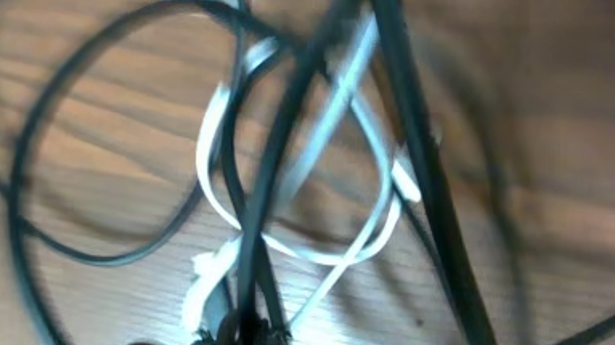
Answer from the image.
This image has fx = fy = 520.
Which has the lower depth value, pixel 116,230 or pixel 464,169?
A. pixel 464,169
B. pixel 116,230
A
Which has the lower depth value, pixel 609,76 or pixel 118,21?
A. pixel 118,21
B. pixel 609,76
B
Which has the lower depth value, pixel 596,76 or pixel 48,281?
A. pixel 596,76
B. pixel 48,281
A
